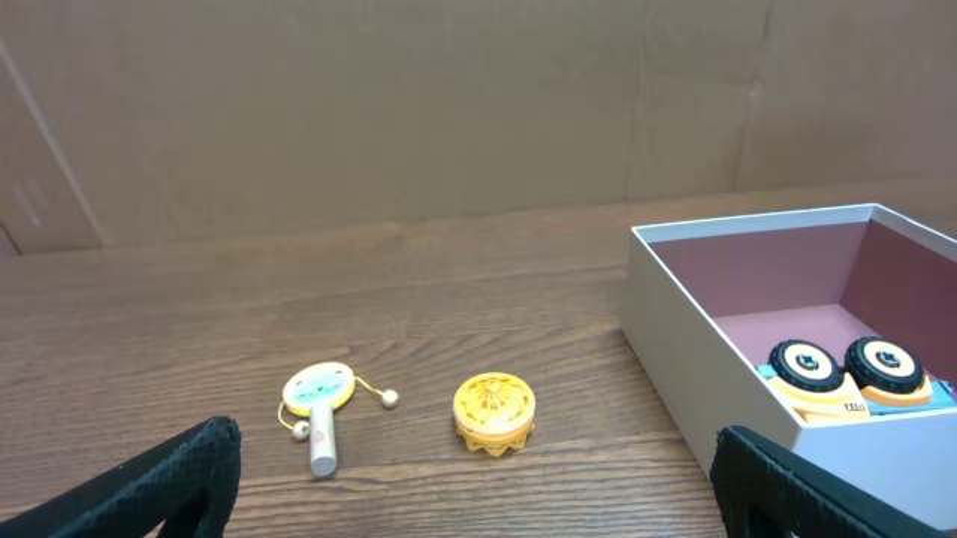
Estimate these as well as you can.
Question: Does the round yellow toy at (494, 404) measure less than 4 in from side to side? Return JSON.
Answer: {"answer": true}

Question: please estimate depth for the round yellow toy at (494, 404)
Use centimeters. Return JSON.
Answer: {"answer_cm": 30}

